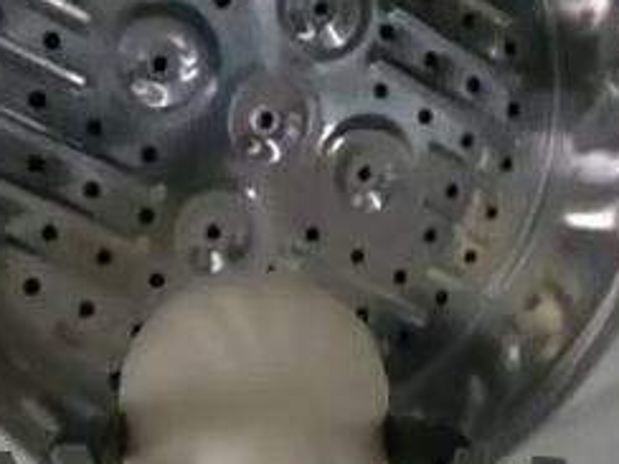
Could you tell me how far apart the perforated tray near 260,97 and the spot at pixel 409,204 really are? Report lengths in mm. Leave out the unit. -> 86
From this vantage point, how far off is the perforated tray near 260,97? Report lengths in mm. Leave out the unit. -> 349
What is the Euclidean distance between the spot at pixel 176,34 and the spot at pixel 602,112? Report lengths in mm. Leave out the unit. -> 183
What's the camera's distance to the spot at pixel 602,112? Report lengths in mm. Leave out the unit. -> 372
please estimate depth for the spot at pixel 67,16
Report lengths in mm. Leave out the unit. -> 312
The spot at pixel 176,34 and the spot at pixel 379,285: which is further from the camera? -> spot at pixel 379,285
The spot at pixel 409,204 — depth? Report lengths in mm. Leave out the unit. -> 385
